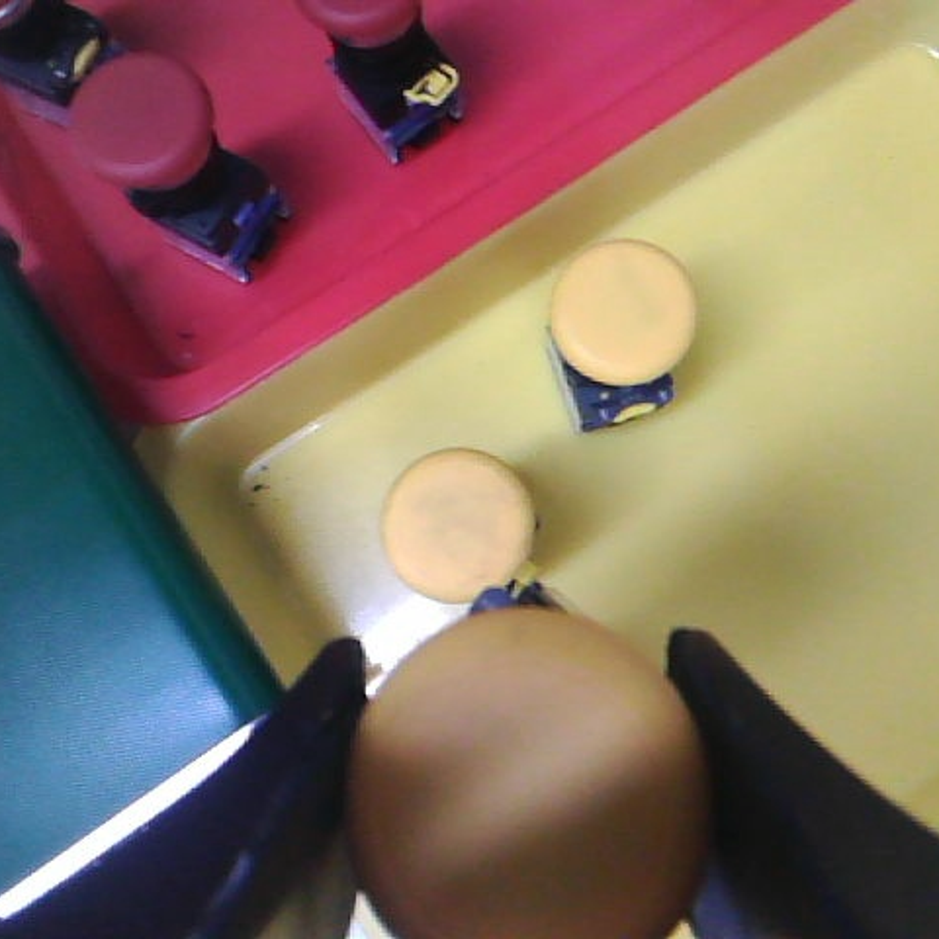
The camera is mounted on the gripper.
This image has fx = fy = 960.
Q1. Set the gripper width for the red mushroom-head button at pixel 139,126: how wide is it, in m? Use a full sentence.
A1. The width of the red mushroom-head button at pixel 139,126 is 0.037m.

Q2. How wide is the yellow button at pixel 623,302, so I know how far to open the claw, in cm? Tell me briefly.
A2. In reality, the yellow button at pixel 623,302 is 3.6cm wide.

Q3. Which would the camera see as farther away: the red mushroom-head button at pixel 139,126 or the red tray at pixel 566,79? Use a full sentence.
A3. Between the red mushroom-head button at pixel 139,126 and the red tray at pixel 566,79, the one lying at greater depth is the red tray.

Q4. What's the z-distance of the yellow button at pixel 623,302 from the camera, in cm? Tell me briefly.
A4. The yellow button at pixel 623,302 sits 24.3cm from the camera.

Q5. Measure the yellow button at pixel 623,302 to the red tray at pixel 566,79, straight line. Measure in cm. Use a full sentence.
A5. The distance separating the yellow button at pixel 623,302 and the red tray at pixel 566,79 is roughly 12.9cm.

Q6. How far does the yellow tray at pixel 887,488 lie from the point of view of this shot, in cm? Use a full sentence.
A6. Relative to the camera, the yellow tray at pixel 887,488 sits at a depth of 30.6cm.

